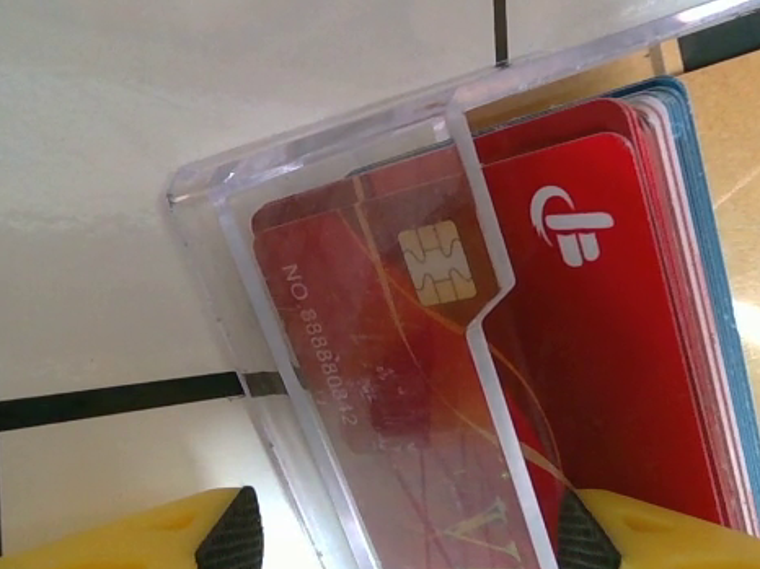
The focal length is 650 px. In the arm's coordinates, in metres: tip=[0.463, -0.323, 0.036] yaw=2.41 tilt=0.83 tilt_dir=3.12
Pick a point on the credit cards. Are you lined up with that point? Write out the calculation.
Credit cards: pixel (605, 330)
Going straight down, the gripper lands at: (408, 519)
Error right in the picture ≈ 0.009 m
Error up in the picture ≈ 0.028 m
Picture right, in the arm's axes = (cos(yaw), sin(yaw)) = (cos(2.41), sin(2.41)) = (-0.744, 0.668)
Picture up, in the arm's axes = (-sin(yaw), cos(yaw)) = (-0.668, -0.744)
Move = error right × picture right + error up × picture up = 0.009 × (-0.744, 0.668) + 0.028 × (-0.668, -0.744) = (-0.025, -0.015) m
New position = tip + move = (0.463, -0.323) + (-0.025, -0.015) = (0.438, -0.338) m
Distance to move = √((-0.025)² + (-0.015)²) = 0.029 m
Lined up (within 0.02 m)? 0.029 ≥ 0.02, so no
